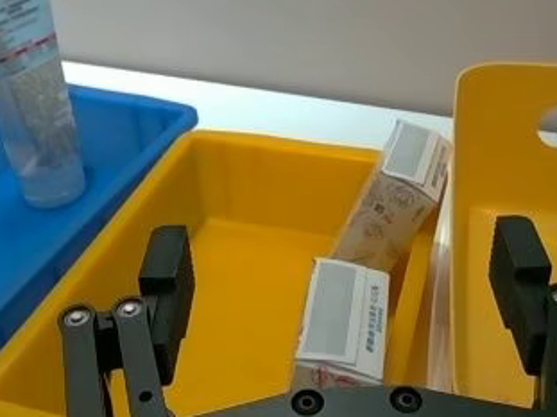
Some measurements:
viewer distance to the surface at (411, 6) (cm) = 54.3
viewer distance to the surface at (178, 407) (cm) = 37.1
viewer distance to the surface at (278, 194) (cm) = 46.1
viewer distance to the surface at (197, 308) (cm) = 42.5
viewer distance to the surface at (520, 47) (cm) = 52.8
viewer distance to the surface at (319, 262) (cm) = 30.1
